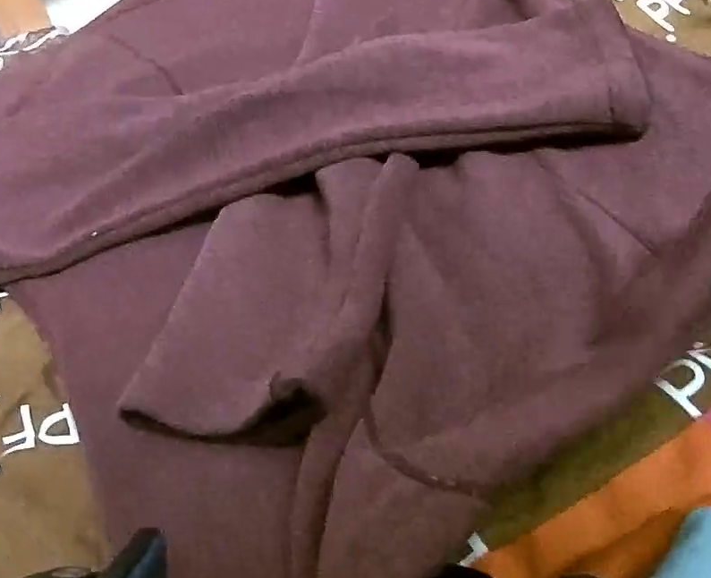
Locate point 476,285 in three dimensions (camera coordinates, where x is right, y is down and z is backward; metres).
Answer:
(0.042, -0.002, -0.228)

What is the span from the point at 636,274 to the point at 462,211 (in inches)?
2.93

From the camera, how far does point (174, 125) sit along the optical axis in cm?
31.1

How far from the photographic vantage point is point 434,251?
243 mm

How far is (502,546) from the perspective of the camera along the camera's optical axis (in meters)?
0.163

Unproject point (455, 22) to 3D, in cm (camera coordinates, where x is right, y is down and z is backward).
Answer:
(5.9, -14.9, -34.8)

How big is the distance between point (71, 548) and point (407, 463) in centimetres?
10.8

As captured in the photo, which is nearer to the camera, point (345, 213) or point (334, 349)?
point (334, 349)

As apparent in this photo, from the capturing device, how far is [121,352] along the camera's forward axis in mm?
240

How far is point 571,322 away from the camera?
21.0 cm

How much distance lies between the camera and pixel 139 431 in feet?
0.693

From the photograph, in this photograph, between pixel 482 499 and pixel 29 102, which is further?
pixel 29 102

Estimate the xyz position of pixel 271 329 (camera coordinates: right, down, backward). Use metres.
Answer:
(-0.029, 0.014, -0.231)

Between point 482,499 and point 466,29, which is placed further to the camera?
point 466,29

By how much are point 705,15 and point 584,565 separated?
0.310 meters

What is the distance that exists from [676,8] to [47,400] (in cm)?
38.0

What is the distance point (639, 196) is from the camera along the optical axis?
25.0 cm

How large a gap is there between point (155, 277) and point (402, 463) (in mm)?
146

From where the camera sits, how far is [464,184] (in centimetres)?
27.2

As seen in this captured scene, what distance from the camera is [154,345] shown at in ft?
0.769

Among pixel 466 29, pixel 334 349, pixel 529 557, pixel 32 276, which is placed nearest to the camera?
pixel 529 557

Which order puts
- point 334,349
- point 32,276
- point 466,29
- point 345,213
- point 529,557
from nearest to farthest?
point 529,557
point 334,349
point 345,213
point 32,276
point 466,29

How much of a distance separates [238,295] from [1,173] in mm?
176
